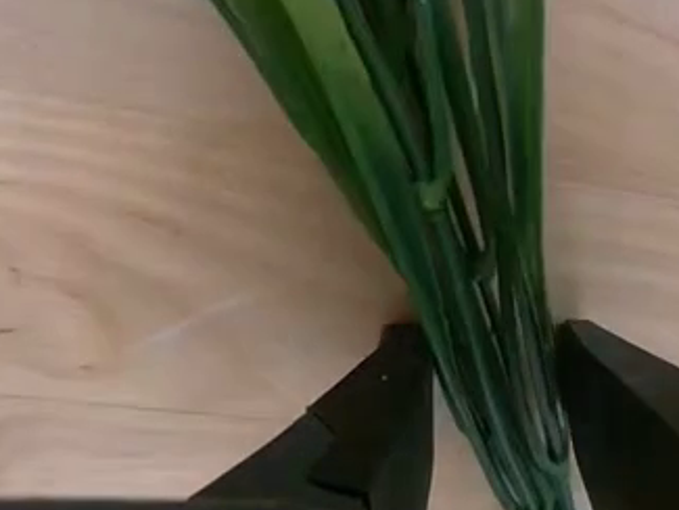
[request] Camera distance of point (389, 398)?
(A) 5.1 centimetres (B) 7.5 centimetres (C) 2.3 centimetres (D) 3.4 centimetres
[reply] (B)
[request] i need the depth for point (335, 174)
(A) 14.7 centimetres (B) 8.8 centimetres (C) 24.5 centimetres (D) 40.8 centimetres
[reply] (B)
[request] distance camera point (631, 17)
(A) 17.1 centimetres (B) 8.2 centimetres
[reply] (B)
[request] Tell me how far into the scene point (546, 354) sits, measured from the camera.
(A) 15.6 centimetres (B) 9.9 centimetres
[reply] (B)
